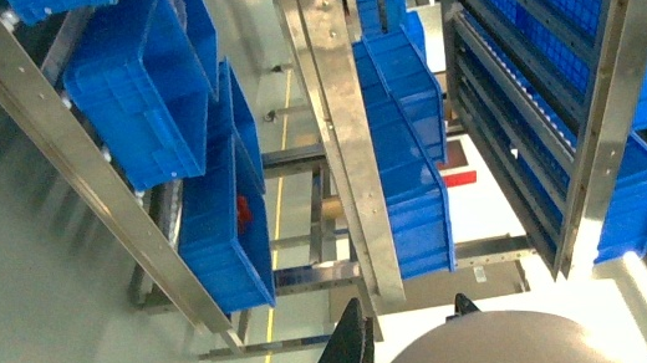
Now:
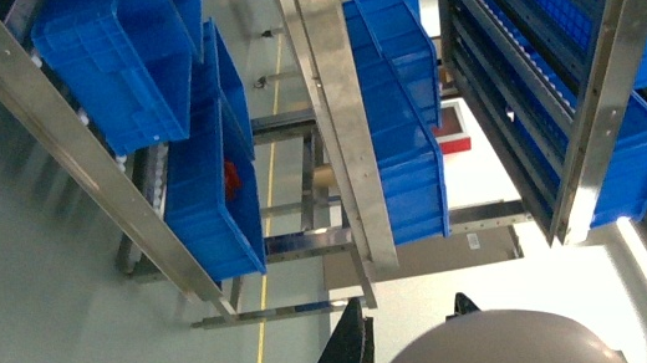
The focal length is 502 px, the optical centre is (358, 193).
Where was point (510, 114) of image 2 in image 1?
[514, 152]
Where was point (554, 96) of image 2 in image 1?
[555, 135]
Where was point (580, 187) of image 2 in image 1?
[582, 223]
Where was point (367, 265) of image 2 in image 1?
[374, 298]
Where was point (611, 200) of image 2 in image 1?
[614, 237]
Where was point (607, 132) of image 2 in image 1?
[607, 171]
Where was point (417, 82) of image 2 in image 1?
[423, 120]
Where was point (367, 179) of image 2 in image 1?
[375, 215]
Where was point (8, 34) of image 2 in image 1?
[43, 79]
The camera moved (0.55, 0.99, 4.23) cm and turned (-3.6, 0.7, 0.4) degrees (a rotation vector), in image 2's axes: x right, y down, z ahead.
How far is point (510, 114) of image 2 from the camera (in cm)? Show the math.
Same point in image 1: (514, 152)
Lens distortion: small
Without the rotation = (514, 152) rotated by (3.6, -0.7, -0.4) degrees = (508, 119)
Disparity in y = 119 − 114 = 5 px, too small to triangulate
Depth by eye ≈ 162.0 cm
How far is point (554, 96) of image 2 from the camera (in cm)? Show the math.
Same point in image 1: (555, 135)
Lens distortion: small
Without the rotation = (555, 135) rotated by (3.6, -0.7, -0.4) degrees = (549, 102)
Disparity in y = 102 − 96 = 6 px, too small to triangulate
Depth by eye ≈ 124.3 cm
